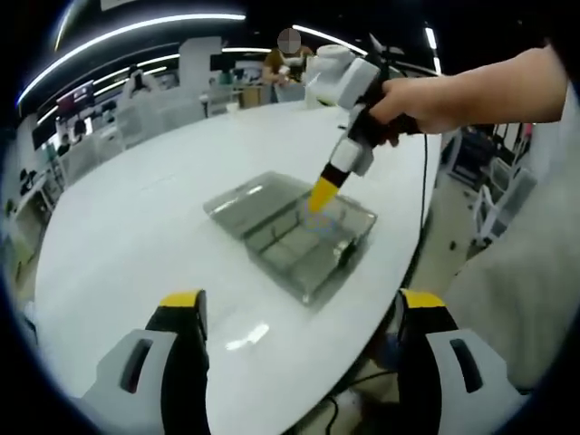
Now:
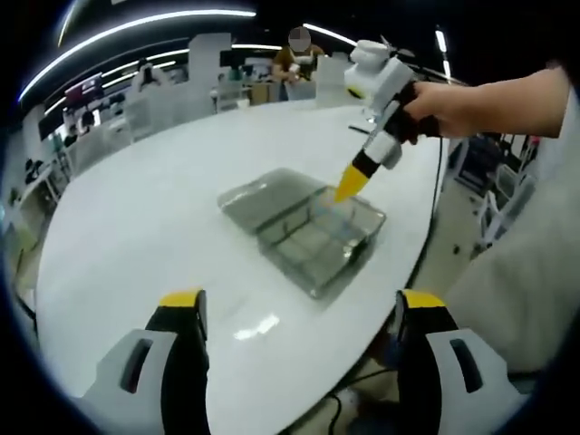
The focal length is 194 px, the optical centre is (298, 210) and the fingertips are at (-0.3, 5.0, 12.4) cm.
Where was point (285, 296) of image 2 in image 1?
[275, 303]
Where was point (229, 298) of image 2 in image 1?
[218, 306]
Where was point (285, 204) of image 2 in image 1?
[273, 208]
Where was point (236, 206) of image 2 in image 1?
[224, 212]
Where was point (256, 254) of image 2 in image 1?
[245, 260]
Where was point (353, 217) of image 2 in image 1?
[343, 219]
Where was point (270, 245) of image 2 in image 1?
[258, 250]
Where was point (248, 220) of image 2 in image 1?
[237, 226]
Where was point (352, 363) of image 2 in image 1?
[347, 368]
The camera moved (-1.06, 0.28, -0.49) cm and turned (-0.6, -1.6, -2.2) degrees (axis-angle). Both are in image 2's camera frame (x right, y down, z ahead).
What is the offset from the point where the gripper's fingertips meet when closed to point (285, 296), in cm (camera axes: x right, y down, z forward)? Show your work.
Match in image 1: (275, 303)
Lens distortion: small
Without the rotation = (275, 303) rotated by (0.6, 1.6, 2.2) degrees = (277, 299)
Shift in x = 277 − 285 = -8 px, too small to triangulate
Estimated depth ≈ 22.3 cm
Right of the camera ≈ -1.5 cm
Down from the camera ≈ 10.7 cm
Offset = (right, down, depth) − fingertips = (-1.5, 10.7, 22.3) − (-0.3, 5.0, 12.4) = (-1.2, 5.7, 9.9) cm
If I closed now, would that point be between the fingertips? no
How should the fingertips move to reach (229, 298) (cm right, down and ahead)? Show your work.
Match in image 1: (218, 306)
Lens distortion: too large to triangulate
Estimated depth ≈ 21.4 cm
Right of the camera ≈ -8.6 cm
Down from the camera ≈ 11.0 cm
Offset = (right, down, depth) − fingertips = (-8.6, 11.0, 21.4) − (-0.3, 5.0, 12.4) = (-8.3, 6.0, 9.0) cm
If I closed now, would that point be between the fingertips? no
